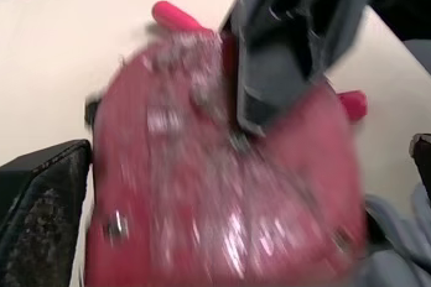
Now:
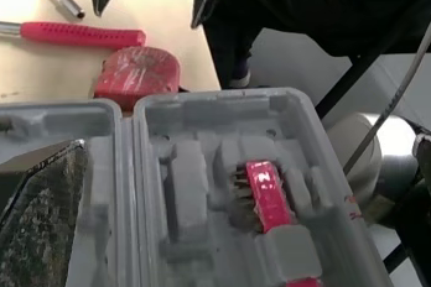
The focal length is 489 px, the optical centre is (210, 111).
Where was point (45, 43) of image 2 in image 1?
hidden
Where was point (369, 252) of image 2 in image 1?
out of view
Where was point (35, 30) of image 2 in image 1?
hidden
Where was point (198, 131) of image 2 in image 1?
out of view
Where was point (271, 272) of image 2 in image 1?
out of view
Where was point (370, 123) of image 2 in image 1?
out of view
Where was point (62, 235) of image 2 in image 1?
on the gripper
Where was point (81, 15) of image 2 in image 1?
hidden
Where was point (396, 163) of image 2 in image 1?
out of view
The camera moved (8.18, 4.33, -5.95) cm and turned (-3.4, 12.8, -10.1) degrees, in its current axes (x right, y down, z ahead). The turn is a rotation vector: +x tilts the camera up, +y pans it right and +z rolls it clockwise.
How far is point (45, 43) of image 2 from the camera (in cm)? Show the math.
Match in image 1: hidden, so can't triangulate
Depth ≈ 38.1 cm
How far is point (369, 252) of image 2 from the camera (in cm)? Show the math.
Match in image 1: out of view, so can't triangulate
Depth ≈ 23.7 cm
